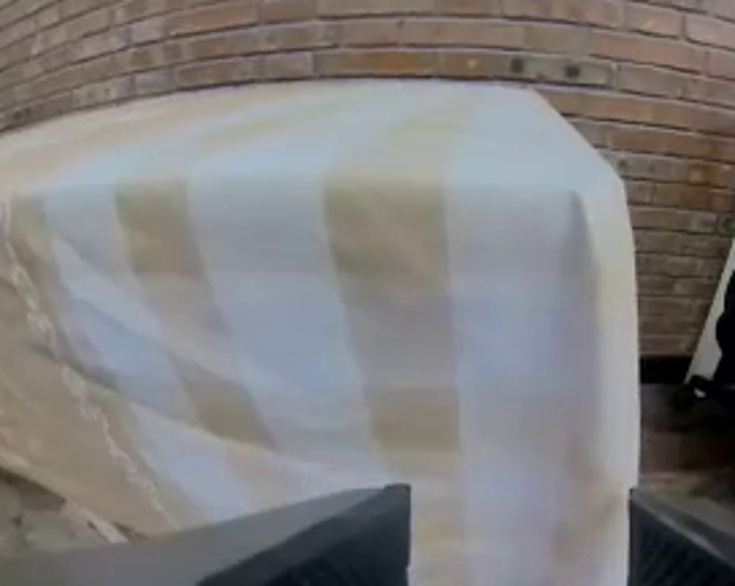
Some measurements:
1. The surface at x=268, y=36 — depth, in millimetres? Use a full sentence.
The surface at x=268, y=36 sits 804 mm from the camera.
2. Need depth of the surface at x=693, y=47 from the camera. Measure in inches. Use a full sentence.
The z-distance from the camera to the surface at x=693, y=47 is 21.4 in.
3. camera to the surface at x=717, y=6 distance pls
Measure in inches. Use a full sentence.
From the viewpoint of this photo, the surface at x=717, y=6 is 19.2 in away.
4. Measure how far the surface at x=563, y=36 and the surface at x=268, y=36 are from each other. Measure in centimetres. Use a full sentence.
The distance of the surface at x=563, y=36 from the surface at x=268, y=36 is about 59.2 cm.
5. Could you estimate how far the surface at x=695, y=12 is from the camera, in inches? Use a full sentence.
The surface at x=695, y=12 lies at roughly 20.1 in from the camera.
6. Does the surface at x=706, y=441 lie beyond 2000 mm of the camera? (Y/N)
N
